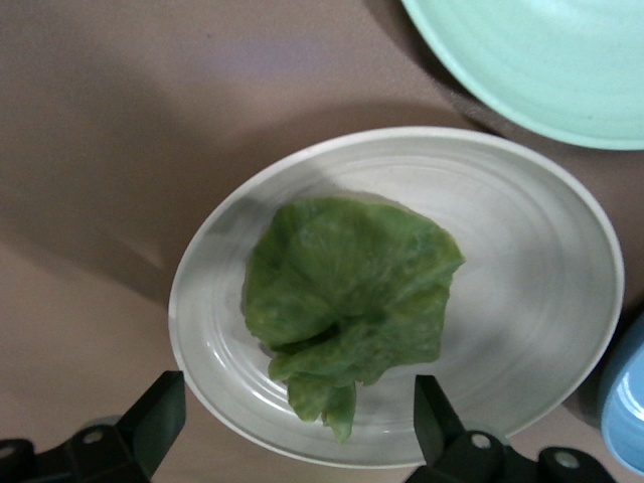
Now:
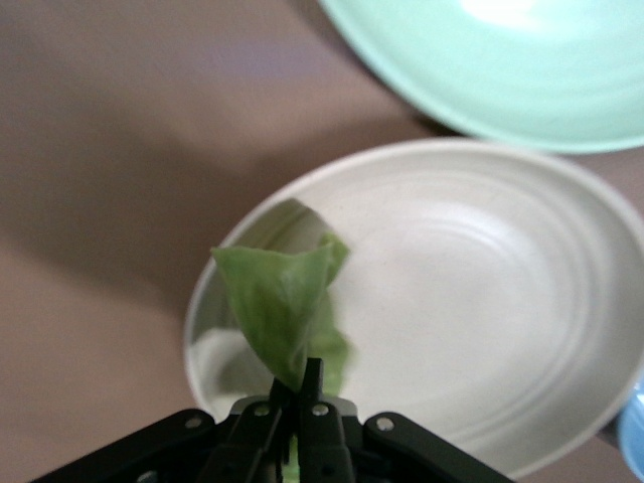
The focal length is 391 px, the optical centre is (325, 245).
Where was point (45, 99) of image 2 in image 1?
[77, 45]
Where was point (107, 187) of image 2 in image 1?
[134, 145]
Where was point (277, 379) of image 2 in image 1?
on the gripper
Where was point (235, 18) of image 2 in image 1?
out of view
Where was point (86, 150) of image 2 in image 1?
[115, 104]
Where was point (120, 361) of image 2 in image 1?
[131, 325]
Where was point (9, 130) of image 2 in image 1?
[35, 76]
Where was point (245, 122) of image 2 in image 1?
[286, 87]
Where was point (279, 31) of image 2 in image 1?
out of view
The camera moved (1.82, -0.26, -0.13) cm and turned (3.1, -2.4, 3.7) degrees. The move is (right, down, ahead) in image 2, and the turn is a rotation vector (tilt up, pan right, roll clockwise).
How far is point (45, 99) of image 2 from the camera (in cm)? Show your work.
Same point in image 1: (77, 45)
Lens distortion: small
With the camera's turn undone = (77, 45) rotated by (-3.1, 2.4, -3.7) degrees = (94, 91)
Parallax in x = 94 - 45 = 49 px
Pixels from centre = 94 - 325 = -231 px
Depth = (focal length · move right - pixels from centre · move ahead) / parallax = (391 · 1.82 - (-231) · (-0.13)) / 49 = (711.62 - 30.03) / 49 = 681.59 / 49 = 13.9 cm
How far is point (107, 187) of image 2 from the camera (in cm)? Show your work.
Same point in image 1: (134, 145)
Lens distortion: small
With the camera's turn undone = (134, 145) rotated by (-3.1, 2.4, -3.7) degrees = (151, 181)
Parallax in x = 151 - 107 = 44 px
Pixels from centre = 151 - 325 = -174 px
Depth = (focal length · move right - pixels from centre · move ahead) / parallax = (391 · 1.82 - (-174) · (-0.13)) / 44 = (711.62 - 22.62) / 44 = 689 / 44 = 15.7 cm
